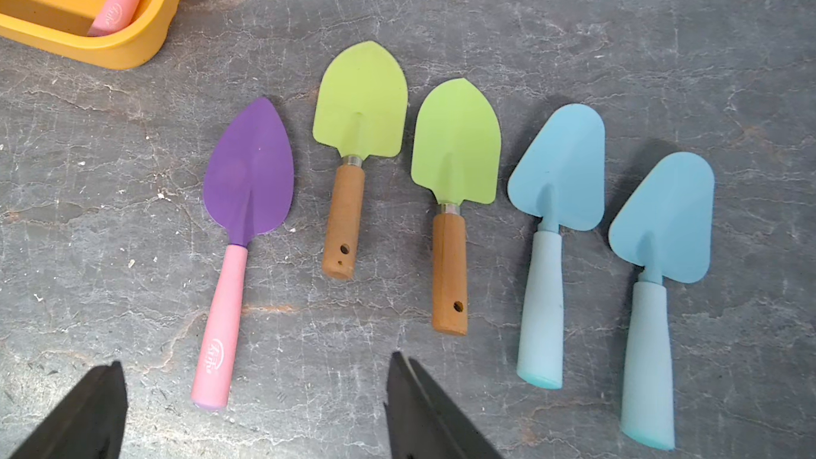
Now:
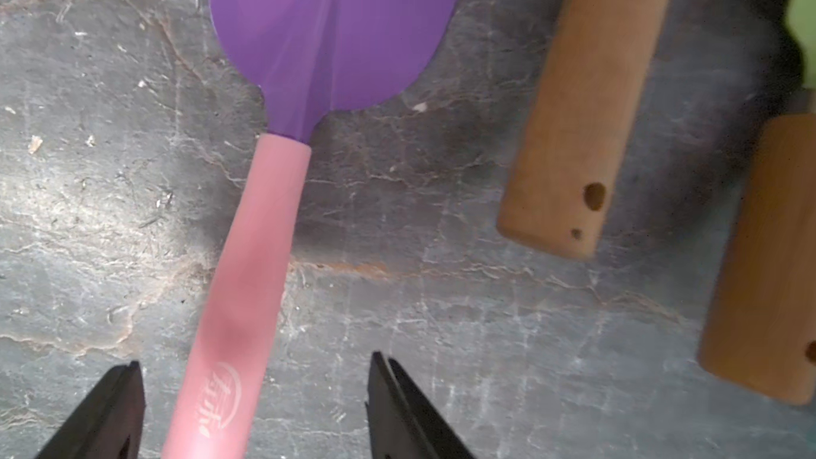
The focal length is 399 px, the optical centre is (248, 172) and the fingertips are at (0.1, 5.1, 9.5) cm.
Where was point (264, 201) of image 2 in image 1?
[228, 272]
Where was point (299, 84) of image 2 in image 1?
[240, 224]
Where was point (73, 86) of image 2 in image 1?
[149, 236]
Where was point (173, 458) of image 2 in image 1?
[196, 388]
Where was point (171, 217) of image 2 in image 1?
[190, 291]
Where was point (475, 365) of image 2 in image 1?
[347, 357]
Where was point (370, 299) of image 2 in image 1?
[287, 324]
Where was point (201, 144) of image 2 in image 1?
[202, 255]
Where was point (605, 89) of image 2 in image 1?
[342, 212]
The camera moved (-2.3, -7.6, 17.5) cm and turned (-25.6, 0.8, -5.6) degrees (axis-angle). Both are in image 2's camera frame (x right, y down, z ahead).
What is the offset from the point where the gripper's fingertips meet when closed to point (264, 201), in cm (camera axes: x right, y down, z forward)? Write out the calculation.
Match in image 1: (228, 272)
Lens distortion: small, but non-square pixels can throw off triangulation
Estimated depth ≈ 12.2 cm
Right of the camera = (x - centre x) * depth / focal length = (264 - 248) * 12.2 / 399 = 0.5 cm
Down from the camera = (y - centre y) * depth / focal length = (201 - 172) * 12.2 / 399 = 0.9 cm
Offset = (right, down, depth) - fingertips = (0.5, 0.9, 12.2) - (0.1, 5.1, 9.5) = (0.4, -4.2, 2.7) cm
Would the fingertips close on that exact spot? no
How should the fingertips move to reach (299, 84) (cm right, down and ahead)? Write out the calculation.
Match in image 1: (240, 224)
Lens distortion: small
Without the rotation = (240, 224) rotated by (25.6, -0.8, 5.6) degrees = (238, 40)
Parallax in x = 238 - 299 = -61 px
Pixels from centre = 238 - 248 = -10 px
Depth = (focal length * move right - pixels from centre * move ahead) / parallax = (399 * (-2.3) - (-10) * 17.5) / (-61) = (-917.7 - (-175)) / (-61) = -742.7 / (-61) = 12.2 cm
Right of the camera ≈ 1.6 cm
Down from the camera ≈ -2.5 cm
Offset = (right, down, depth) - fingertips = (1.6, -2.5, 12.2) - (0.1, 5.1, 9.5) = (1.5, -7.6, 2.7) cm
Would the fingertips close on that exact spot? no
